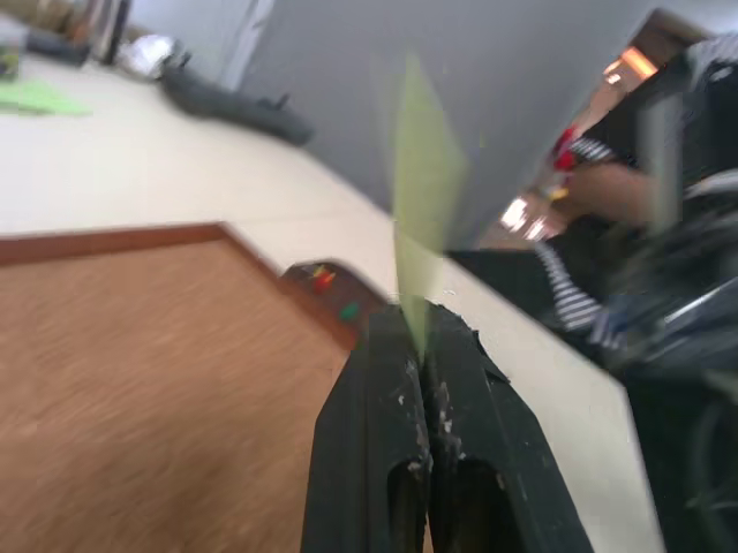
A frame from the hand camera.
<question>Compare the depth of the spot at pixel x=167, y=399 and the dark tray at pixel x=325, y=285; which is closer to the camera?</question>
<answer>the spot at pixel x=167, y=399</answer>
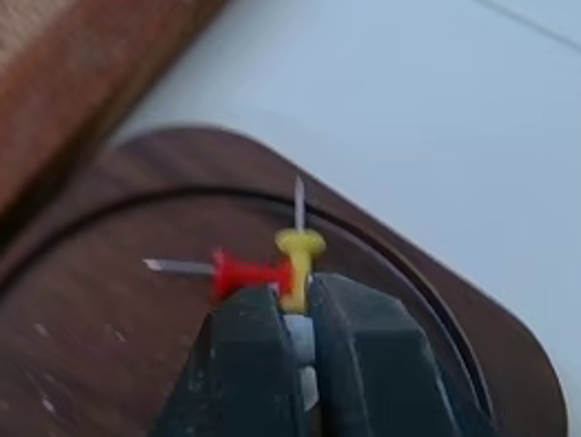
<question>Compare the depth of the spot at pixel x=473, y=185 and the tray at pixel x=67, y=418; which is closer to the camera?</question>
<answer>the tray at pixel x=67, y=418</answer>
